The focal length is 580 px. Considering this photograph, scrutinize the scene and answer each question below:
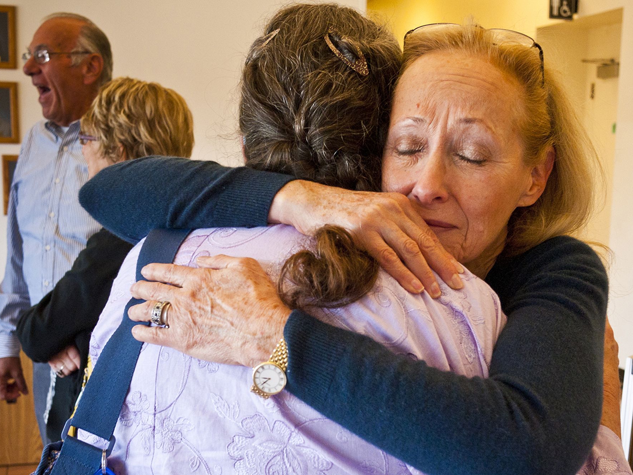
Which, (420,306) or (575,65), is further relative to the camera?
(575,65)

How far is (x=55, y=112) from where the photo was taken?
2.98 meters

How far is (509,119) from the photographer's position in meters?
1.12

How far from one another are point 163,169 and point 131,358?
0.36 metres

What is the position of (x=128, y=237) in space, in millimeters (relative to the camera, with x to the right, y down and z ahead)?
(-365, 1, 1137)

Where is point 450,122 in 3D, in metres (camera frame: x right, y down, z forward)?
(0.25, -0.21, 1.06)

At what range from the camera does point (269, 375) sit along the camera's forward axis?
0.75 m

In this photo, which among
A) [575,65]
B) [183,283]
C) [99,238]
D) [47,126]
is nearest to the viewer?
[183,283]

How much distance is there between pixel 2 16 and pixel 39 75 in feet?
5.24

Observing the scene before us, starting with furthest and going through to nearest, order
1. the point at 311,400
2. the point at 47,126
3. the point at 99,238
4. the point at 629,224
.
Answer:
1. the point at 629,224
2. the point at 47,126
3. the point at 99,238
4. the point at 311,400

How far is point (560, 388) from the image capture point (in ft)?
2.64

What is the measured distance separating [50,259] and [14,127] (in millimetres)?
2115

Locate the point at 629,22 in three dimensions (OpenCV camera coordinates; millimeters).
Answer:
(2200, -1505, 4036)

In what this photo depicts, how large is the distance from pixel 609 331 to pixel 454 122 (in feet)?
2.35

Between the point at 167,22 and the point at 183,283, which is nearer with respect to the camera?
the point at 183,283

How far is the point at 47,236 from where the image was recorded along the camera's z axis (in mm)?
2671

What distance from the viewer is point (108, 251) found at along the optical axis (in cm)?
191

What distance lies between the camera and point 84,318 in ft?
6.28

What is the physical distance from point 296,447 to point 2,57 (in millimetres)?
4427

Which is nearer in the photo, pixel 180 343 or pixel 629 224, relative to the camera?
pixel 180 343

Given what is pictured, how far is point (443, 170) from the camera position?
107 cm

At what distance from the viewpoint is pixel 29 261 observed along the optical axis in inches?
108

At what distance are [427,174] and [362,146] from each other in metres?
0.13
